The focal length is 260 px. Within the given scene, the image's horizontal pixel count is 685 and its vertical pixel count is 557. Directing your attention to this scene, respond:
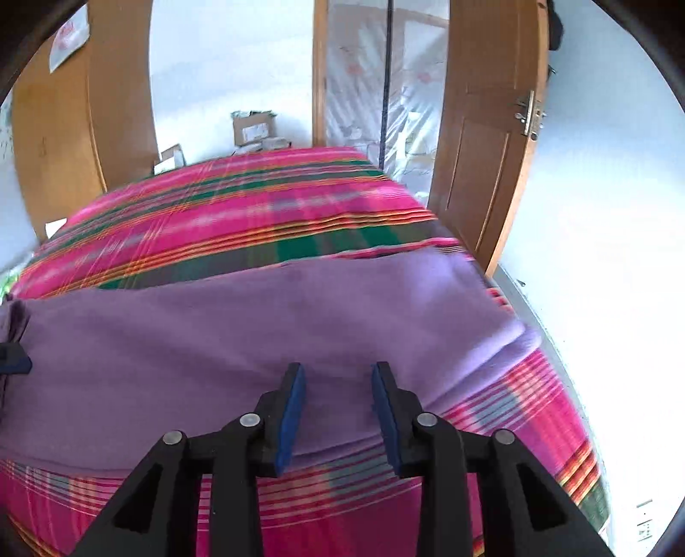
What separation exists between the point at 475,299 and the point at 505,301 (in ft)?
0.122

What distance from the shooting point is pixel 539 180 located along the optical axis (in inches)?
32.75

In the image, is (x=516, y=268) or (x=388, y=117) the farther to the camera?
(x=388, y=117)

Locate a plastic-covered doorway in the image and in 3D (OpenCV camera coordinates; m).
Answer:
(377, 94), at (0.233, -1.291, 1.267)

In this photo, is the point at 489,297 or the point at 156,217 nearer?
the point at 489,297

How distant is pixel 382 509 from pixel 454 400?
66mm

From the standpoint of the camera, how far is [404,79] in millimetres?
1188

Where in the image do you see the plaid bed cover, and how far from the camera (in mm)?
(240, 214), 274 mm

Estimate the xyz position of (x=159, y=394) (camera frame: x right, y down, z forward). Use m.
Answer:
(-0.097, 0.051, 0.110)

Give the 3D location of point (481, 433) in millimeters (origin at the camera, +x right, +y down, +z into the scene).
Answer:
(73, 68, 108)

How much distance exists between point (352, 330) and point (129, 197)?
1.822ft

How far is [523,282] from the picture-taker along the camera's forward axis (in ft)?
3.553

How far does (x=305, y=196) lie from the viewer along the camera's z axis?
0.308 meters

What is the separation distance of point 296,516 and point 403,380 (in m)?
0.083

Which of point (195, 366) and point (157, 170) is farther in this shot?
point (157, 170)

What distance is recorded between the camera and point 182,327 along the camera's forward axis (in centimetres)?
13.9

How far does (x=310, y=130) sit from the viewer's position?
3.910 ft

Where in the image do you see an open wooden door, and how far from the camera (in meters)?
(488, 142), 0.841 meters

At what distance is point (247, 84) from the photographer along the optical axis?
952mm

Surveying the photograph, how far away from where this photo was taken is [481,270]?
208 mm
